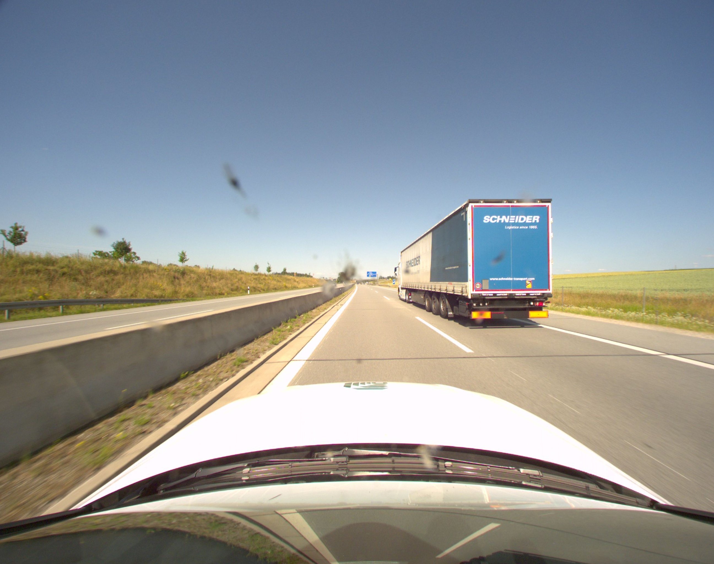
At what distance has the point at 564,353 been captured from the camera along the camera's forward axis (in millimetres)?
5492

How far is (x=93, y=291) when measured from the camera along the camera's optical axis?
61.4ft

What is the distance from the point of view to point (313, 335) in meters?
8.05

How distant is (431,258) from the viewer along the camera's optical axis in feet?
40.9

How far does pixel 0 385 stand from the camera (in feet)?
7.45

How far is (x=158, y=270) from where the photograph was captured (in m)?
29.6

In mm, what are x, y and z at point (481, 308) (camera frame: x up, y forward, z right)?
(-777, 7374, 3293)

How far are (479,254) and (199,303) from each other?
20.0m

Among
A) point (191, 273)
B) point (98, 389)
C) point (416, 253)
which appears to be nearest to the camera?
point (98, 389)

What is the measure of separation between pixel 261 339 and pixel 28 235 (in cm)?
3028

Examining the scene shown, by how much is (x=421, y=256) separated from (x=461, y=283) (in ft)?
19.8

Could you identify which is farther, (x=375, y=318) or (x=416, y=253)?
(x=416, y=253)

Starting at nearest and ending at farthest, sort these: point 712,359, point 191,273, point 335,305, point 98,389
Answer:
1. point 98,389
2. point 712,359
3. point 335,305
4. point 191,273

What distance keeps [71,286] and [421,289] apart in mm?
23504

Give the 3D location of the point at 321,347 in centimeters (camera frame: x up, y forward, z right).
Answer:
(-157, 634, -97)

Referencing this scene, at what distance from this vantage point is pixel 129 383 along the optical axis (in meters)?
3.36

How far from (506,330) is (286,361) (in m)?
6.18

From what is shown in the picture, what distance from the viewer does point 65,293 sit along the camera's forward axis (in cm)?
1754

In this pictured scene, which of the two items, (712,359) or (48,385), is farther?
(712,359)

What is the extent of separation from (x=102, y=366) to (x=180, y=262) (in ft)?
155

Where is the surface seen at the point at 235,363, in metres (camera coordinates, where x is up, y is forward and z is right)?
(-1.53, 4.96, -2.34)

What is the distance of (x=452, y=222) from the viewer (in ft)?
31.5
